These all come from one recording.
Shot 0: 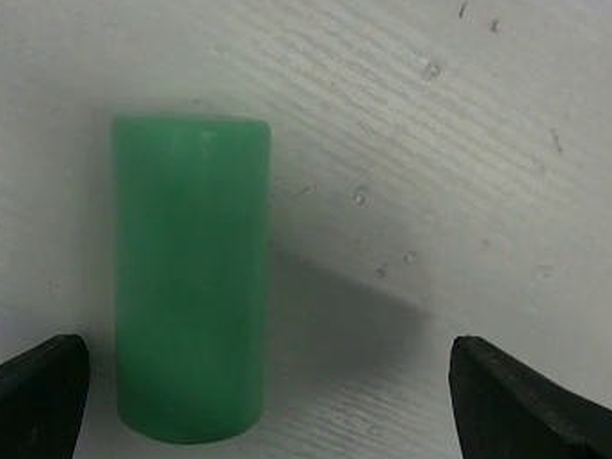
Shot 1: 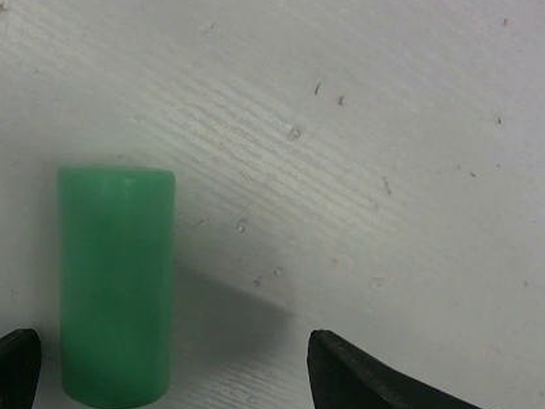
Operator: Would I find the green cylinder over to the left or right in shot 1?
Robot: left
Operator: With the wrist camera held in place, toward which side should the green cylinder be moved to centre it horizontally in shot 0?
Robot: right
